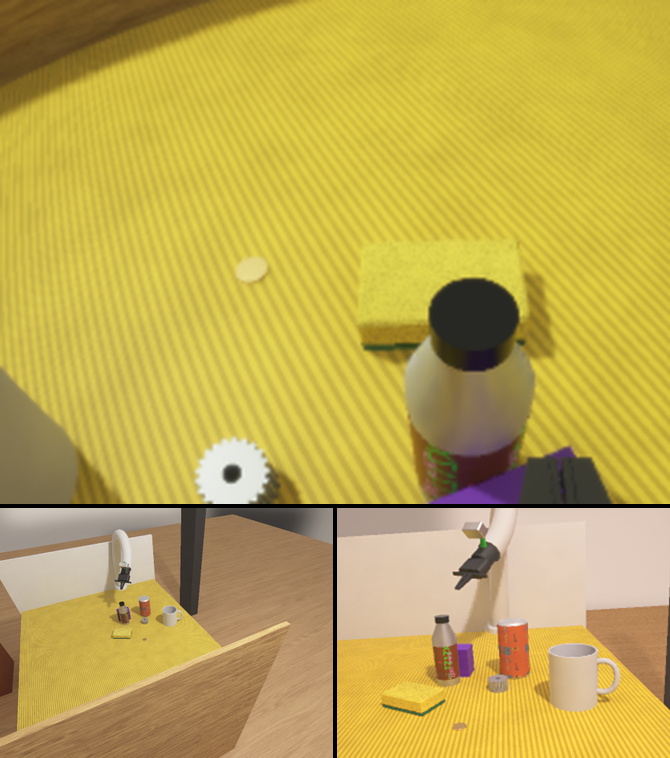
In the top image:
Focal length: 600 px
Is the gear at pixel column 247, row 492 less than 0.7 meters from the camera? Yes
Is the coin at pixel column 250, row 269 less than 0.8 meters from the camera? Yes
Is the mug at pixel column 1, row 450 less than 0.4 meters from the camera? Yes
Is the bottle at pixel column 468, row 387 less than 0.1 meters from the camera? No
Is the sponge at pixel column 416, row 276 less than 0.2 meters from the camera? No
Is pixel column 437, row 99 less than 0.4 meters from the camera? No
